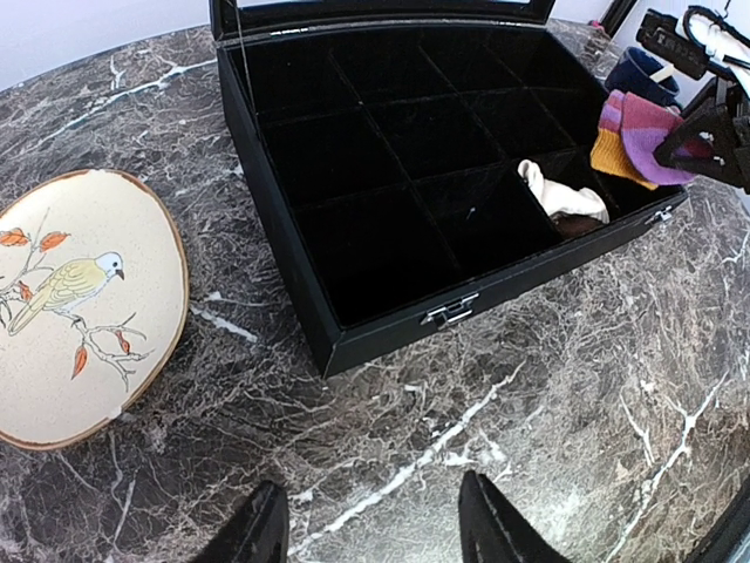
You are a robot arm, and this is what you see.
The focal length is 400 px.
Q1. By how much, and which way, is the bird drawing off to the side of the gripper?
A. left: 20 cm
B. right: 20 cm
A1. A. left: 20 cm

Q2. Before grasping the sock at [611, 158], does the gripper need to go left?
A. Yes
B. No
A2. B. No

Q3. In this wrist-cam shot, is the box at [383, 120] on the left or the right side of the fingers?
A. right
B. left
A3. A. right

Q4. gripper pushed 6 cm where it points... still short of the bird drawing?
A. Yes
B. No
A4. A. Yes

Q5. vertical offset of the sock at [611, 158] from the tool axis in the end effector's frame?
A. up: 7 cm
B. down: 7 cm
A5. A. up: 7 cm

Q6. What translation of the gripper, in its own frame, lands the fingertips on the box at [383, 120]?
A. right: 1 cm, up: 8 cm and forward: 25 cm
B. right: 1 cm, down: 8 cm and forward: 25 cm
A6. A. right: 1 cm, up: 8 cm and forward: 25 cm

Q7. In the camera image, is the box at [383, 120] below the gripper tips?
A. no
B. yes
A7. A. no

